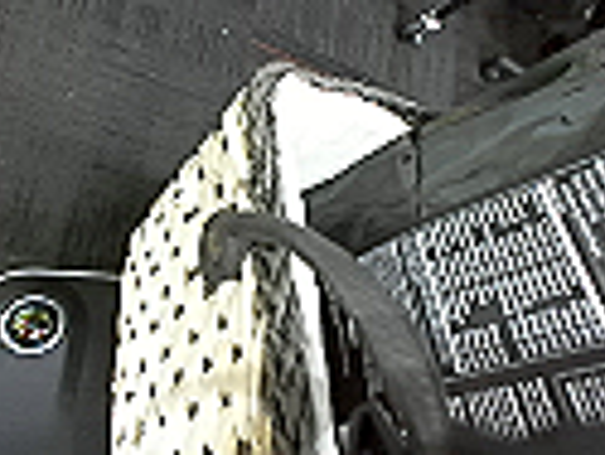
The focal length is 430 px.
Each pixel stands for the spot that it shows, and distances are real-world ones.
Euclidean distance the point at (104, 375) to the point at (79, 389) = 2.5 centimetres.
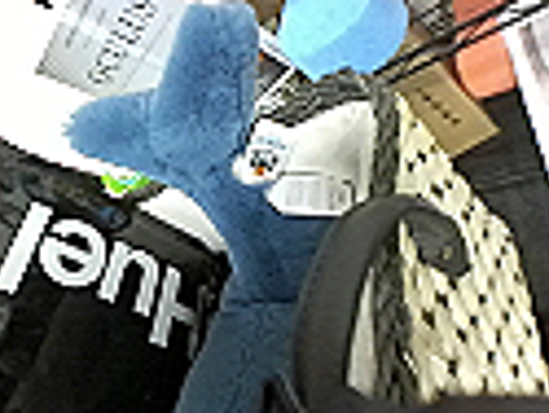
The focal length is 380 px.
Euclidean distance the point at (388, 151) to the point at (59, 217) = 23.2 centimetres.
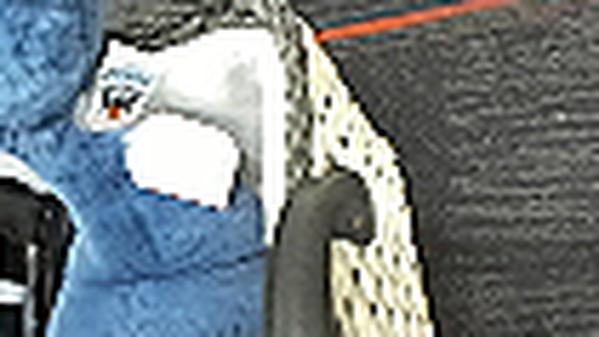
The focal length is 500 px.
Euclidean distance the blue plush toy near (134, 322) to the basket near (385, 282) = 11.5 centimetres.
